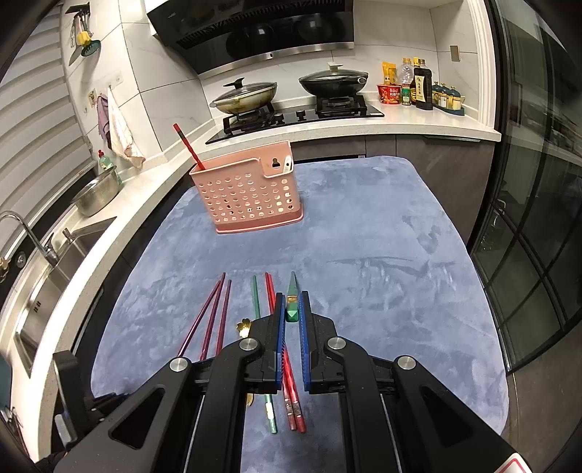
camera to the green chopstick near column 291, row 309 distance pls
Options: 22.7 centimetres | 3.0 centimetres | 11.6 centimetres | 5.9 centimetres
11.6 centimetres
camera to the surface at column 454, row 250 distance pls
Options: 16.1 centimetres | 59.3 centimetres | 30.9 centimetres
30.9 centimetres
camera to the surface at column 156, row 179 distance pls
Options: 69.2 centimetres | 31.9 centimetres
69.2 centimetres
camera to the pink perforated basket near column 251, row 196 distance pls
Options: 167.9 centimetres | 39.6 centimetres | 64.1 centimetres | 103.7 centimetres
39.6 centimetres
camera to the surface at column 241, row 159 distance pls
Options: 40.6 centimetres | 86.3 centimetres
40.6 centimetres
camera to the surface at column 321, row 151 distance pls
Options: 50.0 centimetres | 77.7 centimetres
77.7 centimetres
